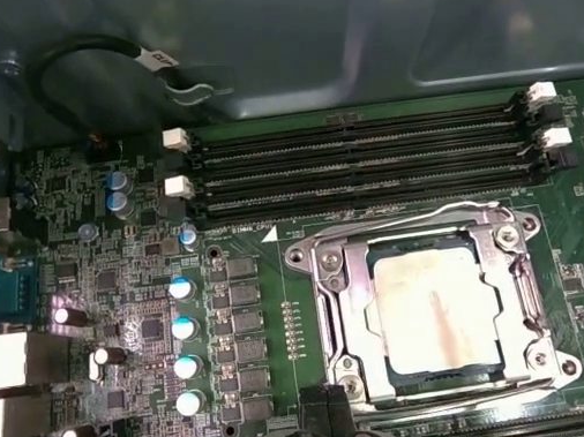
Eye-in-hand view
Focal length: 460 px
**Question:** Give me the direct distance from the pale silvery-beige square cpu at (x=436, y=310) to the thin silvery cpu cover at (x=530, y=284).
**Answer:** 3.8 cm

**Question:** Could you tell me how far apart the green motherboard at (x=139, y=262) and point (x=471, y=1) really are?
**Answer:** 15.2 cm

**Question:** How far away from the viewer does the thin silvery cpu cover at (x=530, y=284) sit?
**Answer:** 16.9 cm

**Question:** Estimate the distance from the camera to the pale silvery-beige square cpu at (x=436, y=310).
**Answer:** 16.5 cm

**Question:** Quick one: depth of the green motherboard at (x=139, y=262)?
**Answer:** 18.1 cm

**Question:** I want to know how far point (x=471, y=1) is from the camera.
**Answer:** 15.1 cm

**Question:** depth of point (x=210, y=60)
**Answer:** 16.6 cm

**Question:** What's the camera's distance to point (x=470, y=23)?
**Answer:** 16.2 cm

